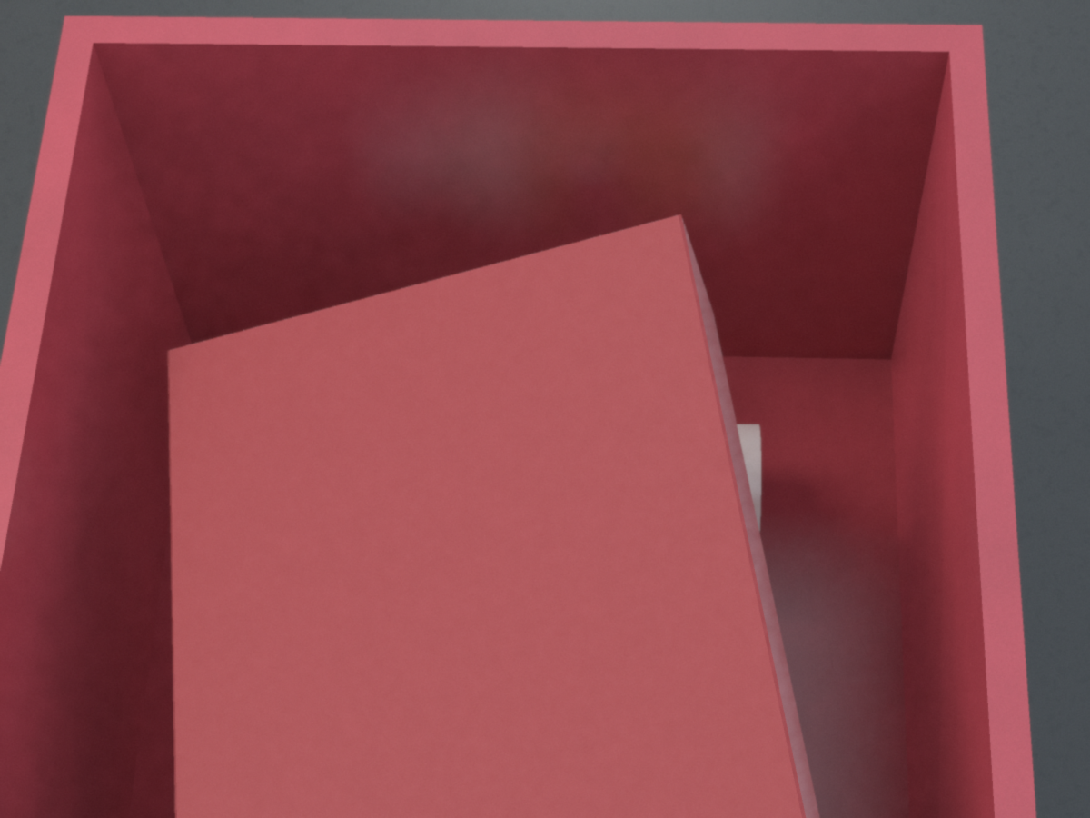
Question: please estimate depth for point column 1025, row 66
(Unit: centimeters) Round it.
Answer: About 84 cm

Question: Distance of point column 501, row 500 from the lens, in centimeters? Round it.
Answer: About 57 cm

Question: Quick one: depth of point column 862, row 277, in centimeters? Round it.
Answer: About 73 cm

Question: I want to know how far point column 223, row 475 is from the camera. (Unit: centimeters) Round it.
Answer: About 60 cm

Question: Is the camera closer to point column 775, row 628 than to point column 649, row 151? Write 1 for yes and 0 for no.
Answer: 1

